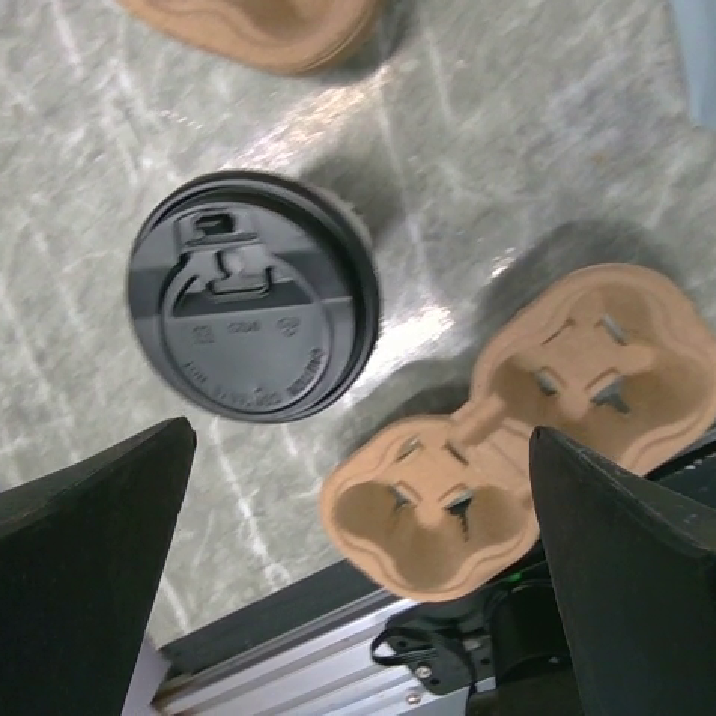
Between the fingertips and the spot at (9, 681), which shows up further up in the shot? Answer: In the shot, the fingertips appear further up.
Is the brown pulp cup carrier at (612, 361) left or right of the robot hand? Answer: Right for the brown pulp cup carrier at (612, 361).
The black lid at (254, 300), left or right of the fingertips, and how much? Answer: Probably 3.7 centimetres left.
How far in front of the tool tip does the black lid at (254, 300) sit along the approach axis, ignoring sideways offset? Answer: About 5.8 centimetres.
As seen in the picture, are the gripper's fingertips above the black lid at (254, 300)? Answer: No.
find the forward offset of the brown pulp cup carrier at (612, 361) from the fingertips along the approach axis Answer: The brown pulp cup carrier at (612, 361) is 12.1 centimetres ahead.
